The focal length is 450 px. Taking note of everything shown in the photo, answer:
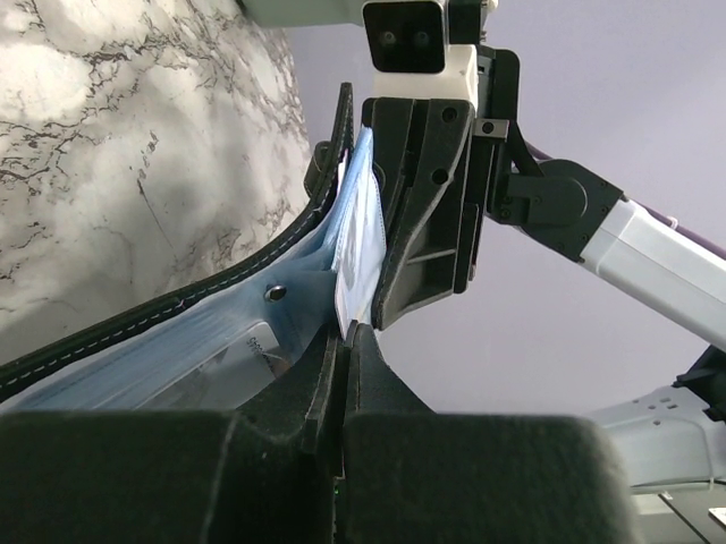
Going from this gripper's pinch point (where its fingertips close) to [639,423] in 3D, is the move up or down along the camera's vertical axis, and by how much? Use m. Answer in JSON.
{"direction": "down", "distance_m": 0.100}

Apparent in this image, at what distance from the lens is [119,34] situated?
201 mm

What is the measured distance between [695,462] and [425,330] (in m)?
0.382

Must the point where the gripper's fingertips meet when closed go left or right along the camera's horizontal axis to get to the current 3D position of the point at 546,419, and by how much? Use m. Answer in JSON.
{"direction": "right", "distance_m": 0.020}

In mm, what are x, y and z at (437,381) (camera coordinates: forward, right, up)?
(707, 112, -165)

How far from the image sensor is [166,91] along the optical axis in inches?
9.28

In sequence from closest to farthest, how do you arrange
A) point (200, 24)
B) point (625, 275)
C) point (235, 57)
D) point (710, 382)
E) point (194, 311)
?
1. point (194, 311)
2. point (200, 24)
3. point (625, 275)
4. point (235, 57)
5. point (710, 382)

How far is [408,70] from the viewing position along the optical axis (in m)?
0.244

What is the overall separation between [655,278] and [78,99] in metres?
0.355

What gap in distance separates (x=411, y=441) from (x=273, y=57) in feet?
1.644

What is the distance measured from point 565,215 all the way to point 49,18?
0.293m

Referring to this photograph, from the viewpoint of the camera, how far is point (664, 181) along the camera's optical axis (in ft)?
1.884

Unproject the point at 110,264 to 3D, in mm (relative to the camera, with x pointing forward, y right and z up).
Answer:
(176, -102, 5)

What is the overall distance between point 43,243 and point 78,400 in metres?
0.069

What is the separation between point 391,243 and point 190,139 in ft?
0.465

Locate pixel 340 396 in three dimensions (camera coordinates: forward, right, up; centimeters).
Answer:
(9.0, -0.5, -2.4)

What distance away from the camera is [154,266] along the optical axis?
0.206 meters

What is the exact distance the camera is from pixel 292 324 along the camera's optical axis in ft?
0.431

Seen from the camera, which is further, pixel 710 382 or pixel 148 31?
pixel 710 382

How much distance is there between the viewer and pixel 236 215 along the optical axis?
1.013ft

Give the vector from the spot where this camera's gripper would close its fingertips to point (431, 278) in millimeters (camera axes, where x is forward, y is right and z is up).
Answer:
(87, 41, 18)

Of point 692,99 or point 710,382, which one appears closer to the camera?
point 710,382

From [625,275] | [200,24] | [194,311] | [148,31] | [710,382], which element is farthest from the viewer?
[710,382]

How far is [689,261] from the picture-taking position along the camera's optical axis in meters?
0.309

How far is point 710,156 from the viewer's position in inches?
21.87

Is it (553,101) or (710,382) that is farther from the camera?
(553,101)

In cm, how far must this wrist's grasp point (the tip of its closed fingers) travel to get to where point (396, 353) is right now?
56.1
